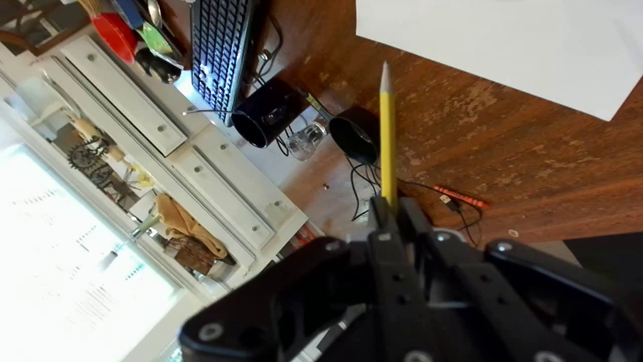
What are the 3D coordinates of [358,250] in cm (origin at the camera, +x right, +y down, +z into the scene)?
(1.2, 2.3, 12.7)

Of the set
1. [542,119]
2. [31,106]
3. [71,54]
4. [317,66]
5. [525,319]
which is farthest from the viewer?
[31,106]

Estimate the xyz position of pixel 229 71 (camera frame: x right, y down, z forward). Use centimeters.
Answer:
(-17.3, -20.2, 66.8)

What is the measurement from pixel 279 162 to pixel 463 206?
46.5 centimetres

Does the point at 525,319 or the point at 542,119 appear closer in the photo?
the point at 525,319

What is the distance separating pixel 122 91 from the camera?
1753 millimetres

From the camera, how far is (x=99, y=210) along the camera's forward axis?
203.6cm

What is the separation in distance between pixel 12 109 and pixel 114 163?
0.505 m

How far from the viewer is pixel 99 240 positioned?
6.729ft

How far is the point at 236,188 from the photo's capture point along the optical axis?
193.8 cm

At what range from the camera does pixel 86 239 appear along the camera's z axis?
2.026 meters

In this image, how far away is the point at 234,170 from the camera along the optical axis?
194.0 centimetres

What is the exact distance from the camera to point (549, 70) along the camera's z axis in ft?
1.084

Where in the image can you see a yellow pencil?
(387, 135)

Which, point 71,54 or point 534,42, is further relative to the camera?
point 71,54

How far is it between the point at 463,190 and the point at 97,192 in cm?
208.8

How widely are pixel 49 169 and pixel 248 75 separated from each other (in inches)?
71.89

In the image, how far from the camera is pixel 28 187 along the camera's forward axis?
6.356ft
